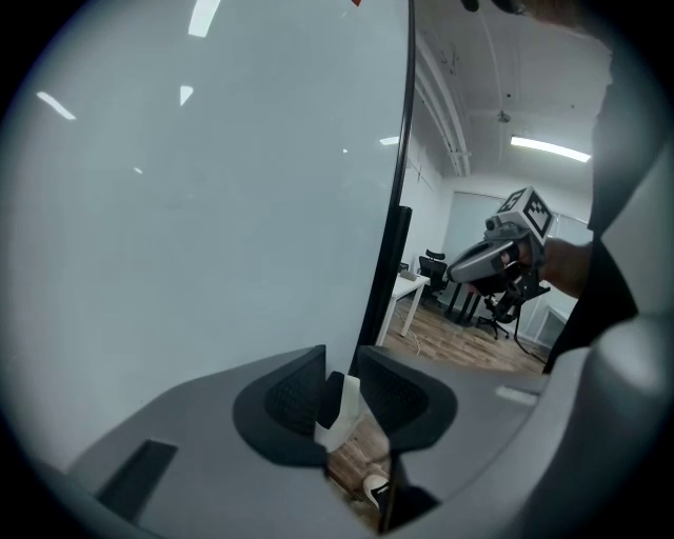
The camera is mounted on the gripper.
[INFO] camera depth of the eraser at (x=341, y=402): 13 cm
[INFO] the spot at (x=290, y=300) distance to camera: 11 cm
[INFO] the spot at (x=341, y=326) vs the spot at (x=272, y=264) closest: The spot at (x=272, y=264)
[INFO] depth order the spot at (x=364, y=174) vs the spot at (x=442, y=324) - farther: The spot at (x=442, y=324)
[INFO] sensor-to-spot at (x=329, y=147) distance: 9 cm
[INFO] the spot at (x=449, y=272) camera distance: 21 cm
